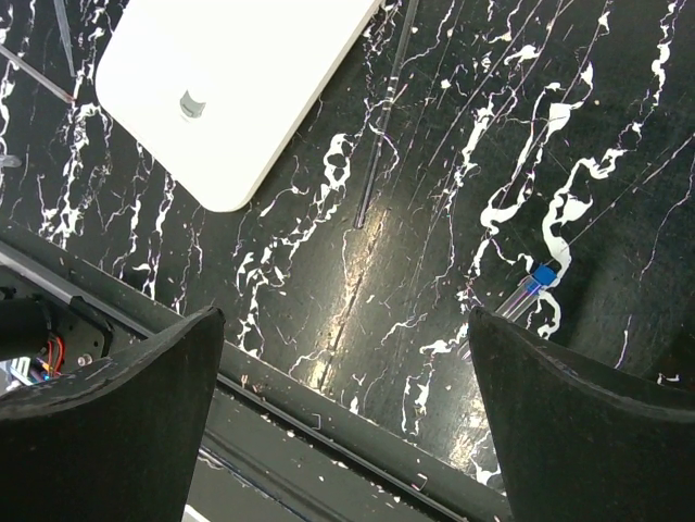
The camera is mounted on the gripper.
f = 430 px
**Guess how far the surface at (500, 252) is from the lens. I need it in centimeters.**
29.3 cm

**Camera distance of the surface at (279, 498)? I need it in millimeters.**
362 mm

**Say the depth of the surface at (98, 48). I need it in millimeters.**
433 mm

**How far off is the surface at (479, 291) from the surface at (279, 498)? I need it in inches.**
9.6 in

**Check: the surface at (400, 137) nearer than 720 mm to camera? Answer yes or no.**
Yes

